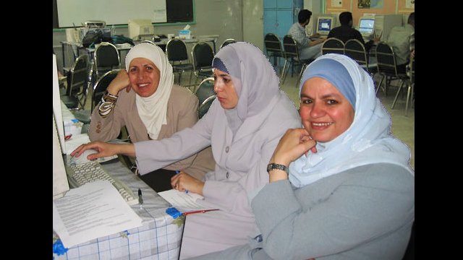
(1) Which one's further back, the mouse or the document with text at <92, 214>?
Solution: mouse
